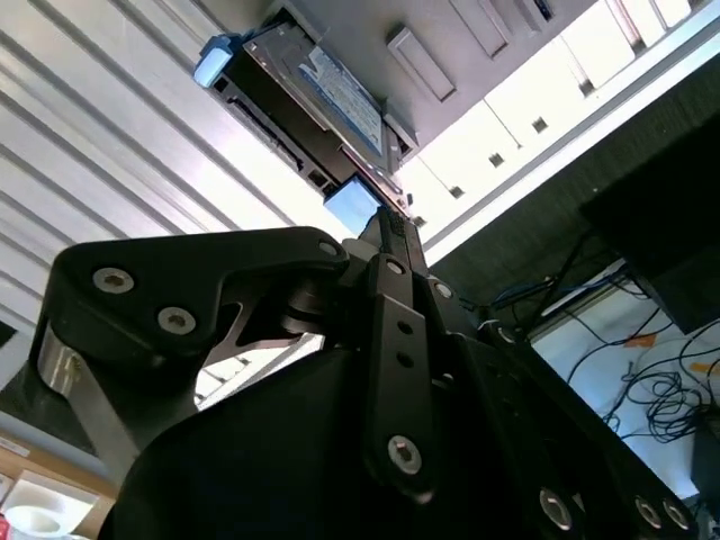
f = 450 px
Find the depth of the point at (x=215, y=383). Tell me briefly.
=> From the viewpoint of this photo, the point at (x=215, y=383) is 490 millimeters away.
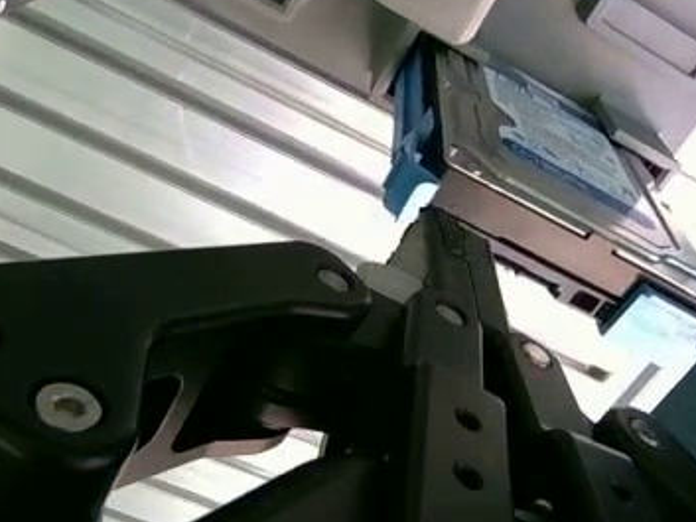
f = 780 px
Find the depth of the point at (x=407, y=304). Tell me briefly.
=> From the viewpoint of this photo, the point at (x=407, y=304) is 125 millimeters away.
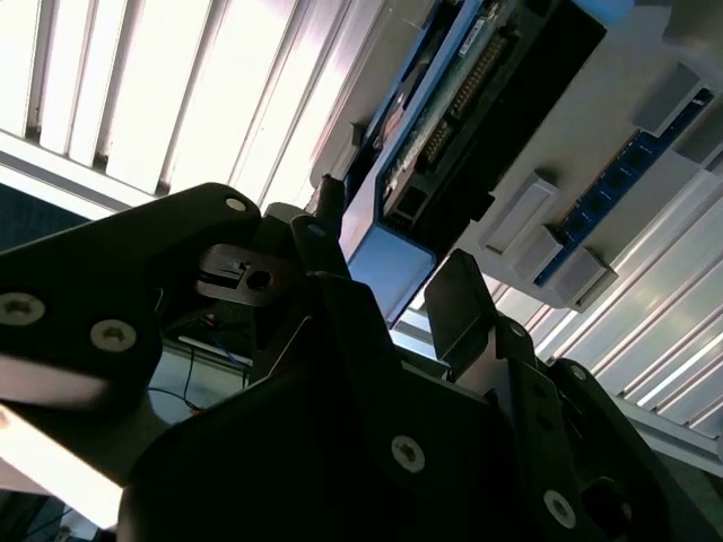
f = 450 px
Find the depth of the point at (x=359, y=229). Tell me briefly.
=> From the viewpoint of this photo, the point at (x=359, y=229) is 137 millimeters away.
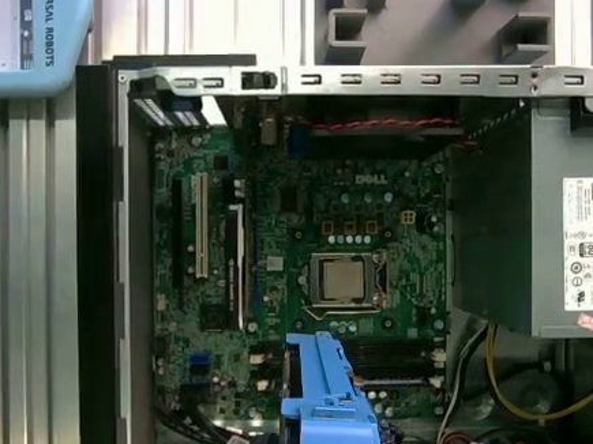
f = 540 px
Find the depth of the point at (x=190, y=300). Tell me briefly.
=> From the viewpoint of this photo, the point at (x=190, y=300) is 446 millimeters away.
